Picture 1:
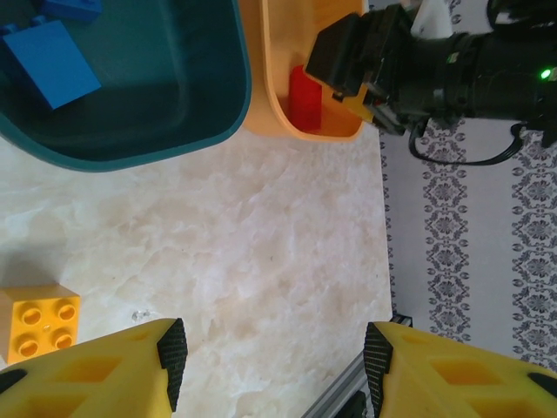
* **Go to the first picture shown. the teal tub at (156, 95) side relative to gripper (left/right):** left
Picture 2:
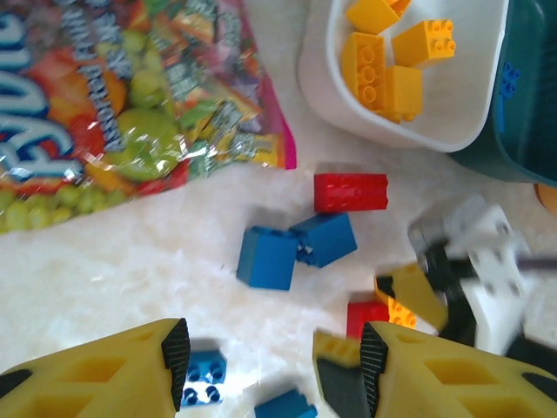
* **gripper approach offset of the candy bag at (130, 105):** 5 inches
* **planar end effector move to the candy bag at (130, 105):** 3 inches to the left, 2 inches up
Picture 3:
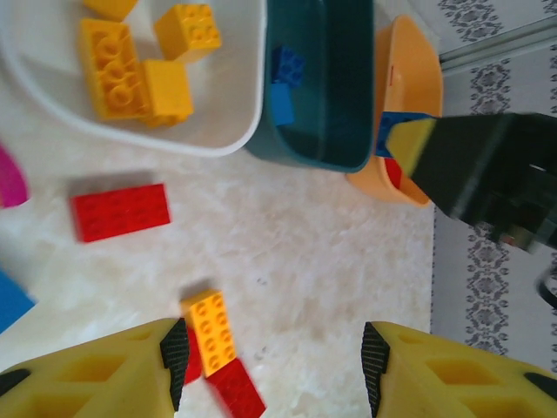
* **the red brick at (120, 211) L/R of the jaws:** left
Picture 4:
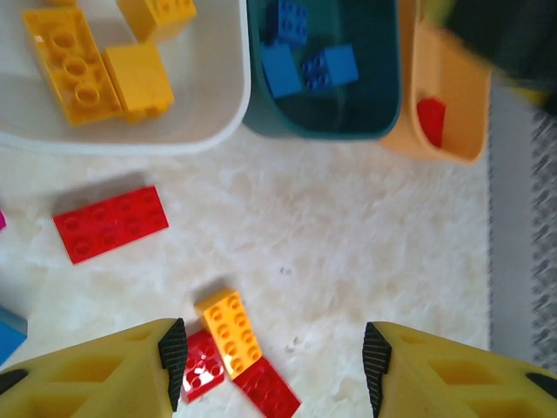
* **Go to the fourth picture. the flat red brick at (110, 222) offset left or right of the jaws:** 4 inches to the left
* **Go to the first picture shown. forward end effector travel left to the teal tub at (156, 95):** 8 inches
